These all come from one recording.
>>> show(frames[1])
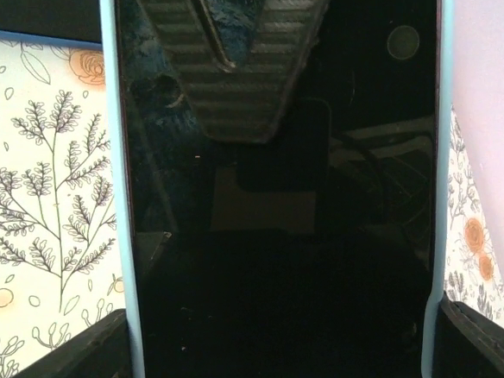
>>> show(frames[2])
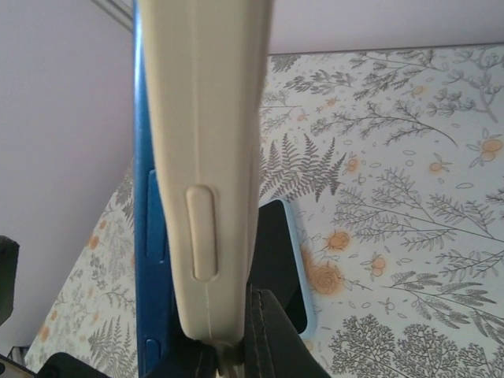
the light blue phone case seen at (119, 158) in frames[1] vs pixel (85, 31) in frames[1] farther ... Pixel (85, 31) in frames[1]
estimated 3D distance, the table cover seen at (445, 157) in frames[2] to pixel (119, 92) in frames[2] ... 617 mm
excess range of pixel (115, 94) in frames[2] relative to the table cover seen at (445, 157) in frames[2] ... 386 mm
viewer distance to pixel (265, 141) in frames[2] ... 459 mm
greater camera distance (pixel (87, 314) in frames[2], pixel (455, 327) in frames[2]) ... Pixel (87, 314) in frames[2]
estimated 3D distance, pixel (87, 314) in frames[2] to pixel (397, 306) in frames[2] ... 512 mm
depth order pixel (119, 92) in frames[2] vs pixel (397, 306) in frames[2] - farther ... Pixel (119, 92) in frames[2]
